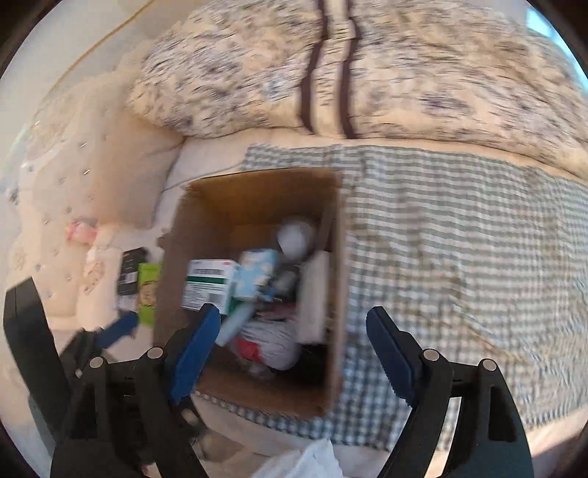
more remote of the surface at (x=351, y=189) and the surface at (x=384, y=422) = the surface at (x=351, y=189)
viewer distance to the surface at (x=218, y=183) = 29 centimetres
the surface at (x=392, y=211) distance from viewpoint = 36 centimetres
